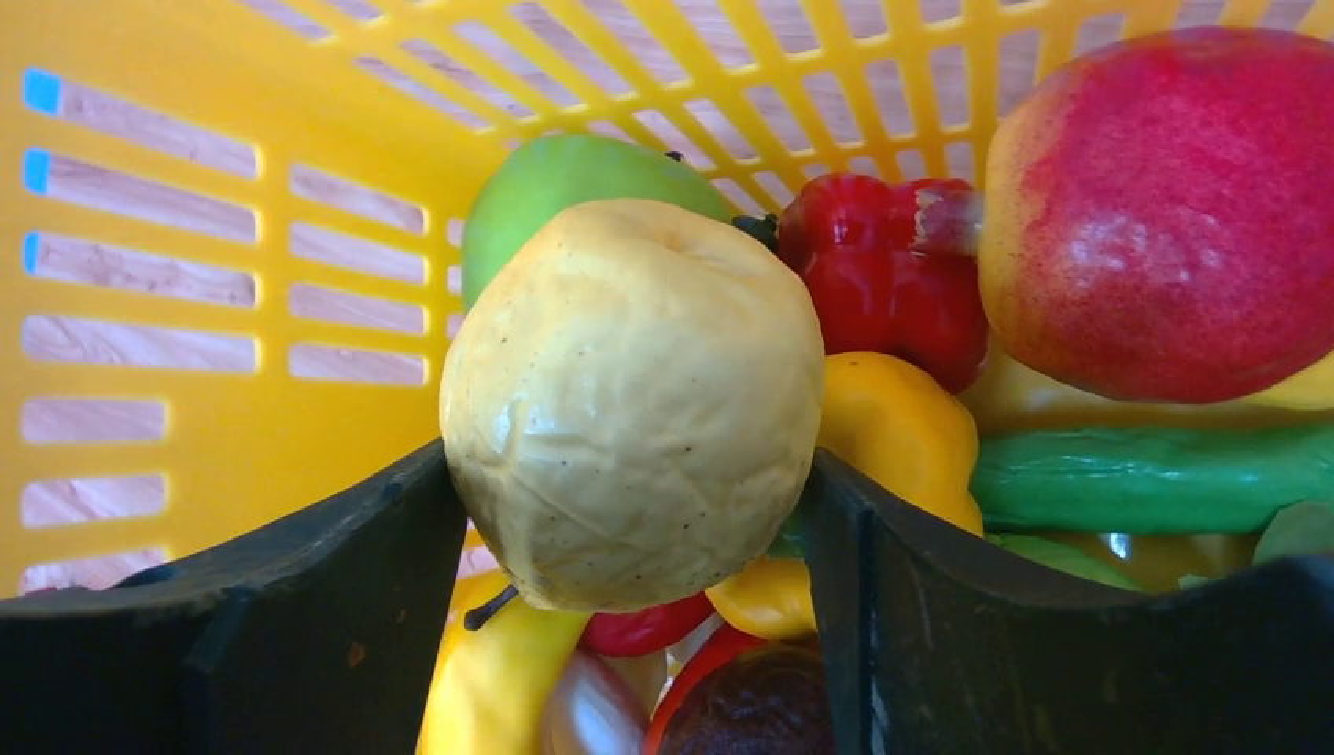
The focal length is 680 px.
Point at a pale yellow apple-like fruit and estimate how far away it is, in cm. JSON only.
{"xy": [630, 394], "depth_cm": 10.0}
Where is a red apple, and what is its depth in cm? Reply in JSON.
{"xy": [1164, 205], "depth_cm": 10.9}
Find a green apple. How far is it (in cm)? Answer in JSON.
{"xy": [543, 181], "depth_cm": 16.9}
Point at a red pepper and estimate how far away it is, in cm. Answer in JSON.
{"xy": [881, 268], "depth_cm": 16.4}
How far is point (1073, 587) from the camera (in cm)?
7.0
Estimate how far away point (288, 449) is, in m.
0.162
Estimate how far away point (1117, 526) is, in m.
0.196
